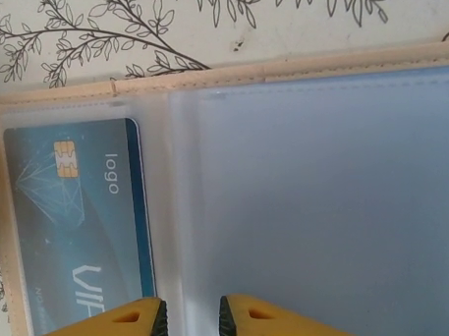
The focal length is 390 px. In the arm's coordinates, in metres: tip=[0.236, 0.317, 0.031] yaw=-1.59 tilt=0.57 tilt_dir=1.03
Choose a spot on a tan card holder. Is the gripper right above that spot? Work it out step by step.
Tan card holder: at (269, 72)
Going straight down, the gripper lands at: (213, 295)
Error right in the picture ≈ 0.012 m
Error up in the picture ≈ 0.058 m
Picture right, in the arm's axes = (cos(yaw), sin(yaw)) = (cos(-1.59), sin(-1.59)) = (-0.019, -1.000)
Picture up, in the arm's axes = (-sin(yaw), cos(yaw)) = (1.000, -0.019)
Move = error right · picture right + error up · picture up = 0.012 · (-0.019, -1.000) + 0.058 · (1.000, -0.019) = (0.058, -0.013) m
Target = tip + move = (0.236, 0.317) + (0.058, -0.013) = (0.294, 0.304) m
Distance to move = √(0.058² + (-0.013)²) = 0.059 m
Lined up (within 0.02 m)? 0.059 ≥ 0.02, so no
